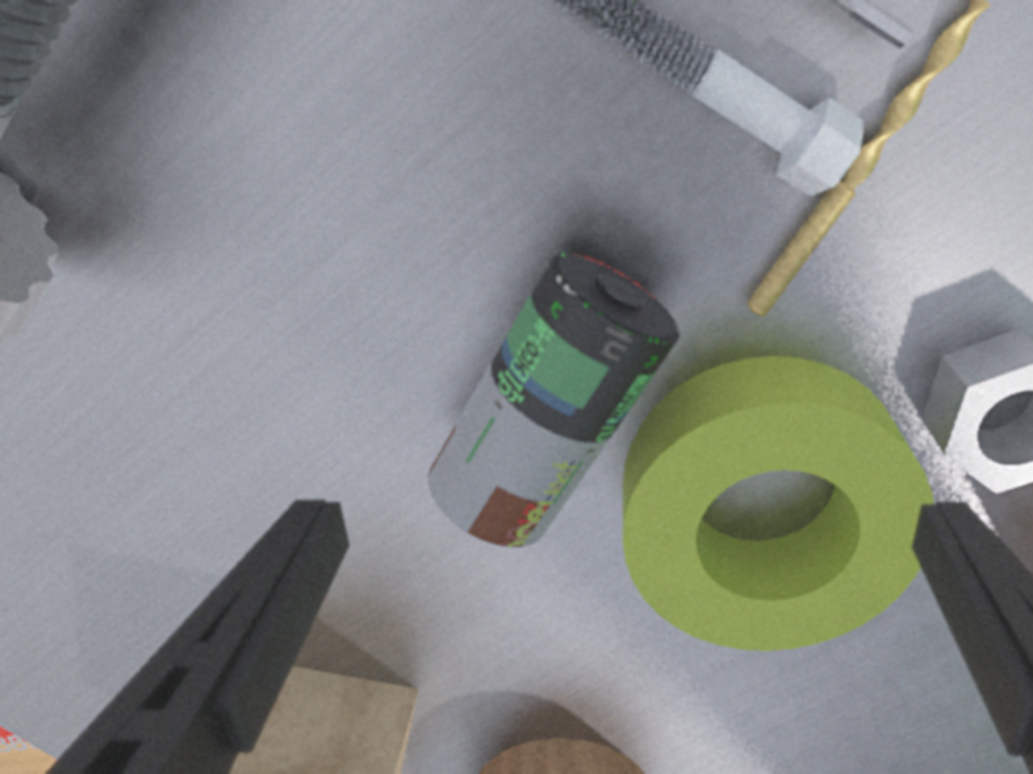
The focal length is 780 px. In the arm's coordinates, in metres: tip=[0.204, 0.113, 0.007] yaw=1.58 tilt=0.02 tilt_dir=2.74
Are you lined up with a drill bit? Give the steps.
Drill bit: pixel (862, 165)
Going straight down, the gripper lands at: (628, 382)
Gap right in the picture ≈ 0.040 m
Gap up in the picture ≈ 0.032 m
Picture right, in the arm's axes = (cos(yaw), sin(yaw)) = (cos(1.58), sin(1.58)) = (-0.009, 1.000)
Picture up, in the arm's axes = (-sin(yaw), cos(yaw)) = (-1.000, -0.009)
Move = gap right · picture right + gap up · picture up = 0.040 · (-0.009, 1.000) + 0.032 · (-1.000, -0.009) = (-0.032, 0.040) m
New position = tip + move = (0.204, 0.113) + (-0.032, 0.040) = (0.172, 0.153) m
Distance to move = √((-0.032)² + 0.040²) = 0.051 m
Lined up (within 0.02 m)? 0.051 ≥ 0.02, so no
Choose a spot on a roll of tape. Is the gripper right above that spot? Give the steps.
Roll of tape: pixel (794, 568)
Going straight down, the gripper lands at: (628, 382)
Gap right in the picture ≈ 0.036 m
Gap up in the picture ≈ -0.050 m
Picture right, in the arm's axes = (cos(yaw), sin(yaw)) = (cos(1.58), sin(1.58)) = (-0.009, 1.000)
Picture up, in the arm's axes = (-sin(yaw), cos(yaw)) = (-1.000, -0.009)
Move = gap right · picture right + gap up · picture up = 0.036 · (-0.009, 1.000) + (-0.050) · (-1.000, -0.009) = (0.050, 0.036) m
New position = tip + move = (0.204, 0.113) + (0.050, 0.036) = (0.254, 0.149) m
Distance to move = √(0.050² + 0.036²) = 0.062 m
Lined up (within 0.02 m)? 0.062 ≥ 0.02, so no
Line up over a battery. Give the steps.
Battery: pixel (551, 400)
Going straight down, the gripper lands at: (628, 382)
Gap right in the picture ≈ -0.012 m
Gap up in the picture ≈ -0.002 m
Picture right, in the arm's axes = (cos(yaw), sin(yaw)) = (cos(1.58), sin(1.58)) = (-0.009, 1.000)
Picture up, in the arm's axes = (-sin(yaw), cos(yaw)) = (-1.000, -0.009)
Move = gap right · picture right + gap up · picture up = -0.012 · (-0.009, 1.000) + (-0.002) · (-1.000, -0.009) = (0.002, -0.012) m
New position = tip + move = (0.204, 0.113) + (0.002, -0.012) = (0.206, 0.101) m
Distance to move = √(0.002² + (-0.012)²) = 0.012 m
Lined up to begin with (within 0.02 m)? 0.012 < 0.02, so yes
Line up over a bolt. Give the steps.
Bolt: pixel (736, 94)
Going straight down, the gripper lands at: (628, 382)
Gap right in the picture ≈ 0.017 m
Gap up in the picture ≈ 0.045 m
Picture right, in the arm's axes = (cos(yaw), sin(yaw)) = (cos(1.58), sin(1.58)) = (-0.009, 1.000)
Picture up, in the arm's axes = (-sin(yaw), cos(yaw)) = (-1.000, -0.009)
Move = gap right · picture right + gap up · picture up = 0.017 · (-0.009, 1.000) + 0.045 · (-1.000, -0.009) = (-0.045, 0.017) m
New position = tip + move = (0.204, 0.113) + (-0.045, 0.017) = (0.159, 0.130) m
Distance to move = √((-0.045)² + 0.017²) = 0.048 m
Lined up to begin with (within 0.02 m)? 0.048 ≥ 0.02, so no
